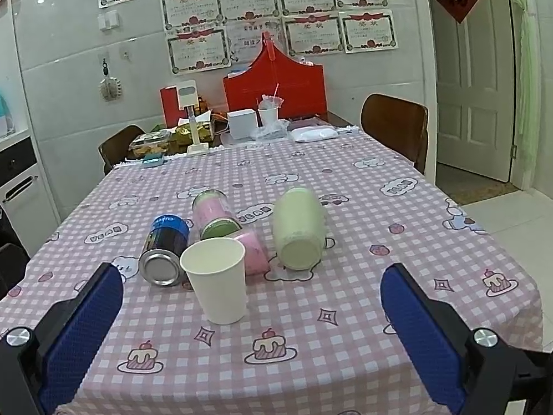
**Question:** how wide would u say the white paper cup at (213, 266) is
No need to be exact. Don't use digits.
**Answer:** Six centimetres.

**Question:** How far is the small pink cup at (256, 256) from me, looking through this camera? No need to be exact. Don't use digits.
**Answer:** Forty-four centimetres.

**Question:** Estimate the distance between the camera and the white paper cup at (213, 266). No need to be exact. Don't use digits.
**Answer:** Thirty-six centimetres.

